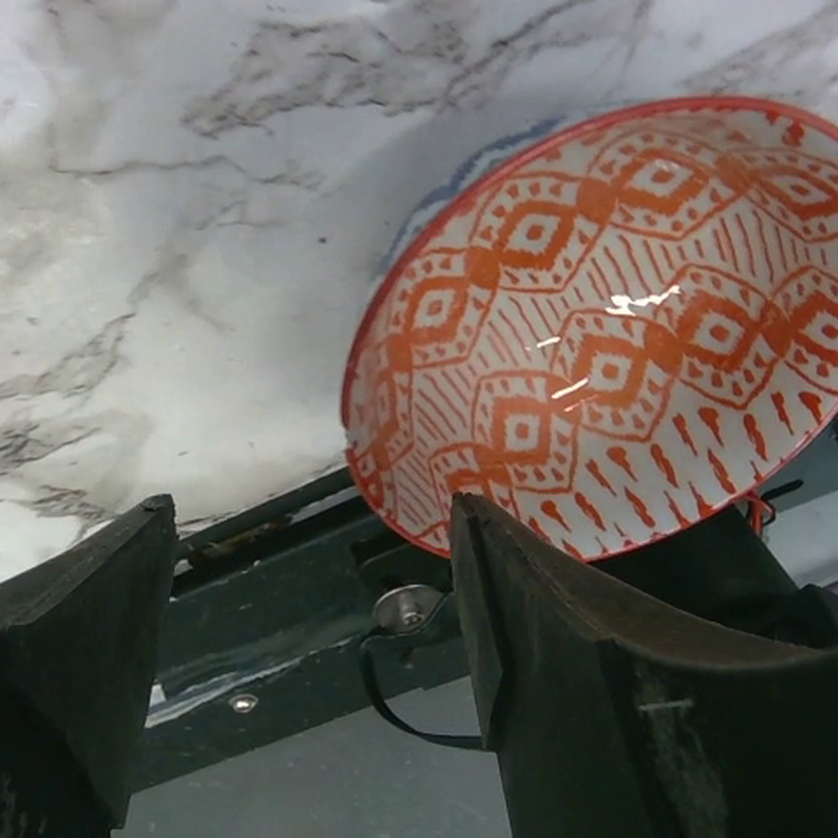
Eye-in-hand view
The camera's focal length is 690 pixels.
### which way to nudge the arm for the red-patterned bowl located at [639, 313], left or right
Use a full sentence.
The red-patterned bowl lies to the gripper's right.

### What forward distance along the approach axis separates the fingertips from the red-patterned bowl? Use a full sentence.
In the pointing direction, the distance still to close between the jaws and the red-patterned bowl is 2.3 inches.

